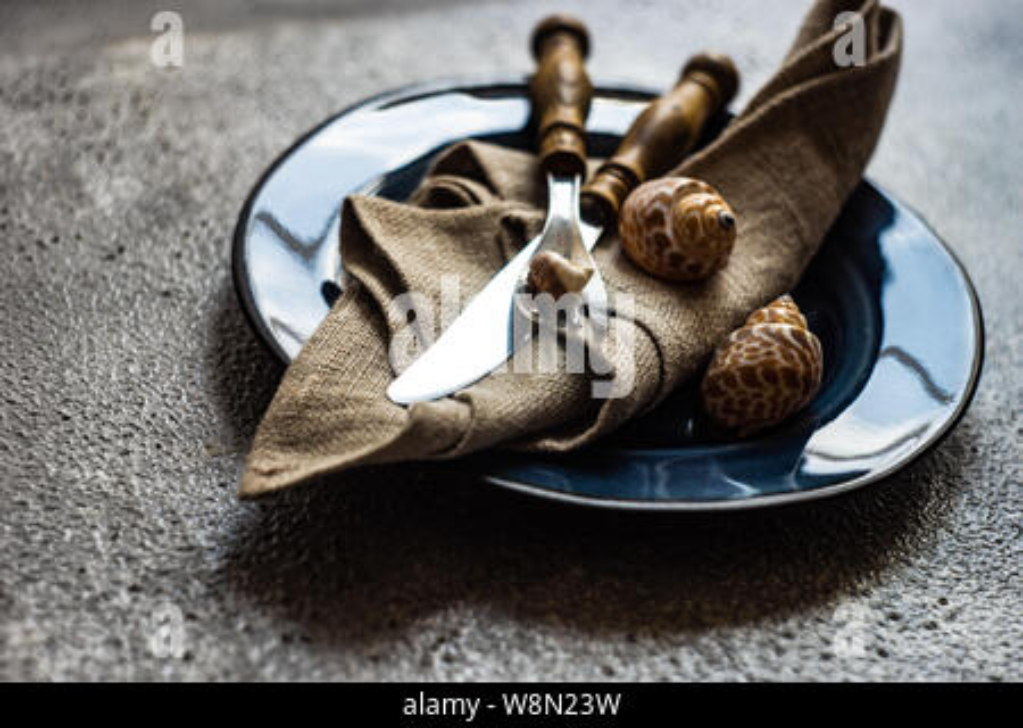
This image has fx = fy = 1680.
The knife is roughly 0.8 in across.
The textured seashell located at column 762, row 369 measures 1.3 in across.
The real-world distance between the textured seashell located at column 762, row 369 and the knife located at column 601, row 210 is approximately 3.9 in.
